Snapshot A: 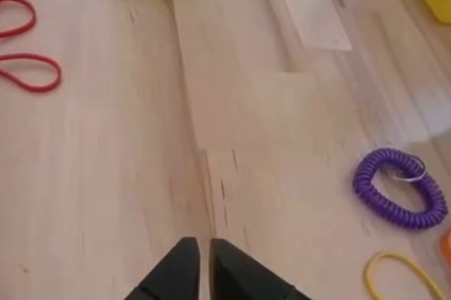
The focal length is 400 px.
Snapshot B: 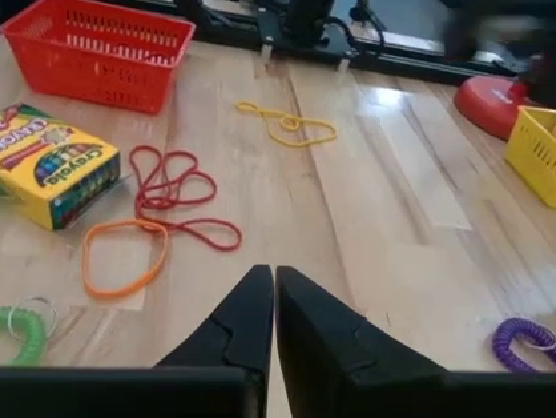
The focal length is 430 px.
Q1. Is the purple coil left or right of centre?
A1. Right.

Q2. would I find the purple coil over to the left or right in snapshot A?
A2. Right.

